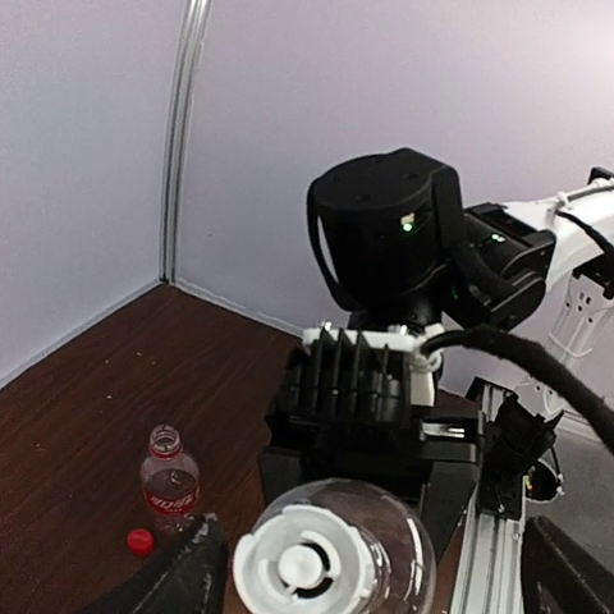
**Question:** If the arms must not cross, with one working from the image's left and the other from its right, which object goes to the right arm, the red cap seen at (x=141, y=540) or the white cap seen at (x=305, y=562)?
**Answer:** the white cap

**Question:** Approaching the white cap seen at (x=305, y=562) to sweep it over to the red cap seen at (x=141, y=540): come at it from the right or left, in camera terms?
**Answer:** right

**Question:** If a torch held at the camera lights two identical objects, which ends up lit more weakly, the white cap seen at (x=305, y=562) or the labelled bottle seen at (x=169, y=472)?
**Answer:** the labelled bottle

